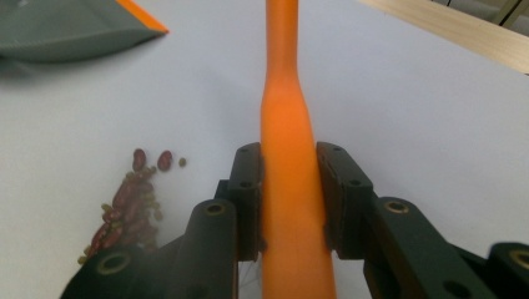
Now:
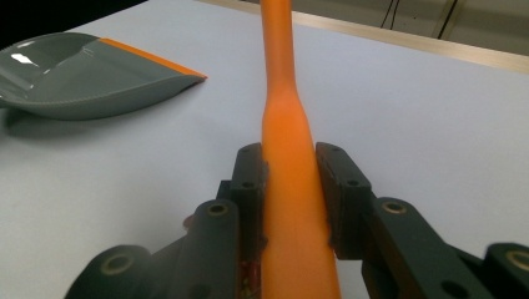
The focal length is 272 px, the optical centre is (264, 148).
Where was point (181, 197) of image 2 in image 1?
[90, 157]
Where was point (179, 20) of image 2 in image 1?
out of view
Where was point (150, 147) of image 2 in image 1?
[85, 102]
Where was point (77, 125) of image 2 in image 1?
[32, 67]
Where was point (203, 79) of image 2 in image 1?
[164, 33]
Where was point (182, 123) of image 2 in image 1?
[124, 81]
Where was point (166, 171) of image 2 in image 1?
[88, 129]
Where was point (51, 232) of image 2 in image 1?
out of view
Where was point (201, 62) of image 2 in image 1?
[172, 13]
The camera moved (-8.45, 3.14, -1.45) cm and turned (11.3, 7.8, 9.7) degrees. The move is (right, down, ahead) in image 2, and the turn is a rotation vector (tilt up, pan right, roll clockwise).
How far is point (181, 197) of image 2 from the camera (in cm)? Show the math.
Same point in image 1: (90, 157)
Lens distortion: small
With the camera's turn undone = (90, 157) rotated by (-11.3, -7.8, -9.7) degrees = (34, 253)
Shift in x = 34 − 181 = -147 px
Pixels from centre = 34 − 264 = -230 px
Depth = (focal length × move right − pixels from centre × move ahead) ÷ shift = (272 × (-8.45) − (-230) × (-1.45)) ÷ (-147) = (-2298.4 − 333.5) ÷ (-147) = -2631.9 ÷ (-147) = 17.9 cm
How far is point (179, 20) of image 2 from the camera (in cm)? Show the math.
Same point in image 1: out of view, so can't triangulate
Depth by eye ≈ 39.9 cm
